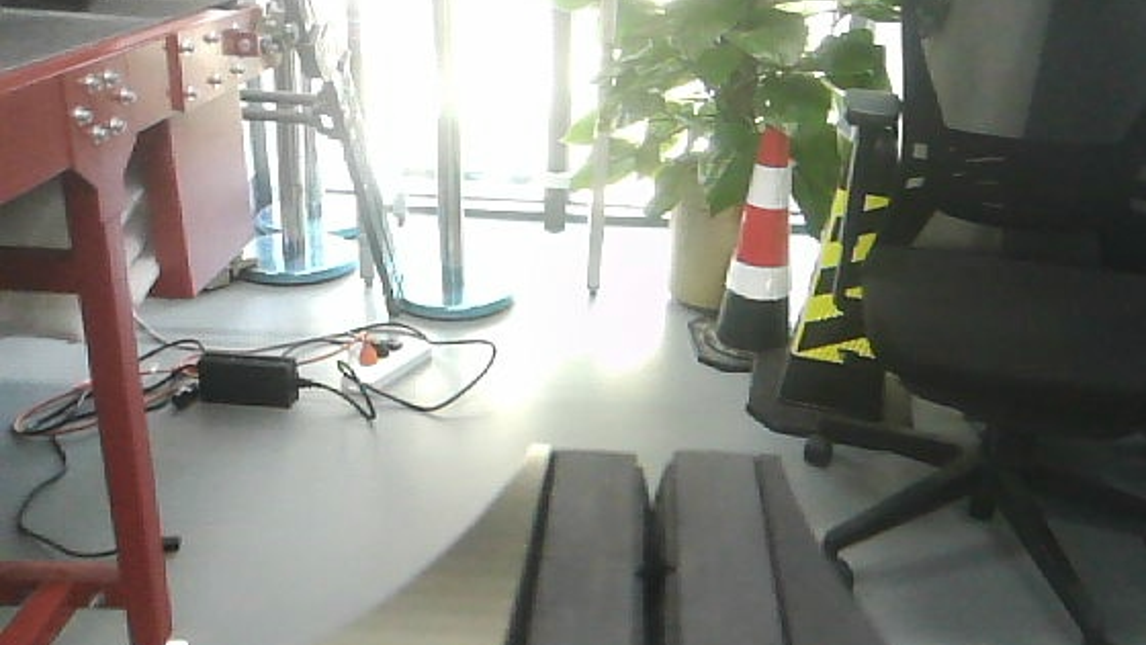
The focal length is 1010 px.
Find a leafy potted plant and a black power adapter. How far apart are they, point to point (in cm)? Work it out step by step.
Leafy potted plant: at (752, 50), depth ≈ 193.5 cm
Black power adapter: at (242, 379), depth ≈ 188.5 cm
Gap across the image ≈ 113.8 cm
Depth gap = 193.5 - 188.5 = 5.0 cm
Straight-line distance = √(gap across the image² + depth gap²) = √(113.8² + 5.0²) = 113.9 cm
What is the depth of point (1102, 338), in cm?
127.4
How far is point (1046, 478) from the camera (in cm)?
157.3
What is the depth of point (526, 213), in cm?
301.2
